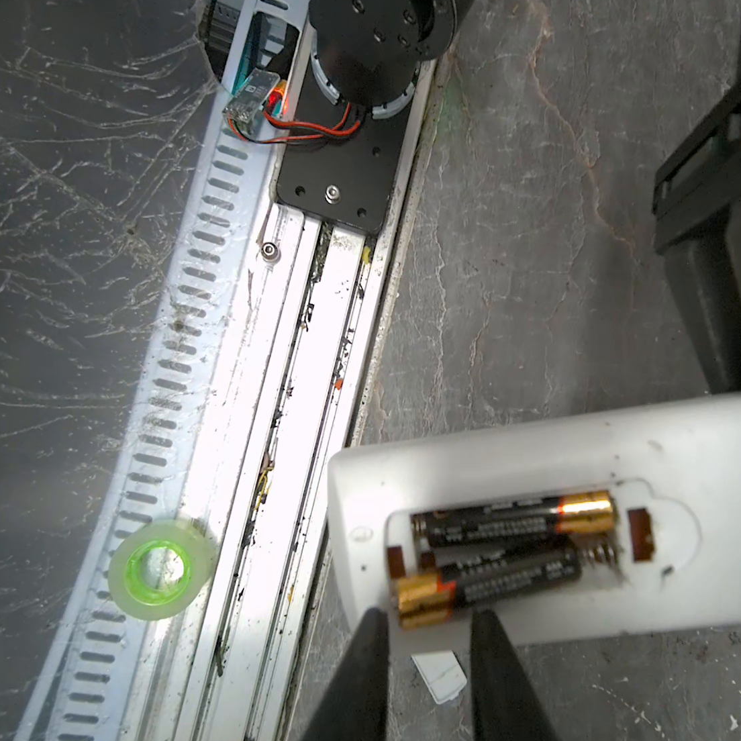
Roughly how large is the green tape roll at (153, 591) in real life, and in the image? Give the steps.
Physical span ≈ 4.9 cm
Opposite edges: (128, 537), (191, 600)
Span in pixels = √((191 - 128)² + (600 - 537)²) = 89 px
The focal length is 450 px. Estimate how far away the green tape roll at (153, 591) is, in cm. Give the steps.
Distance = focal length × physical span / span in pixels = 450 × 4.9 / 89 = 24.8 cm
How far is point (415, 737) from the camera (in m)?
0.305
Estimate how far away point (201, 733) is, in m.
0.277
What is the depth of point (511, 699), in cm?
6.6
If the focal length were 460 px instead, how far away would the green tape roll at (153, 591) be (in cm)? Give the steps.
Distance = focal length × physical span / span in pixels = 460 × 4.9 / 89 = 25.3 cm
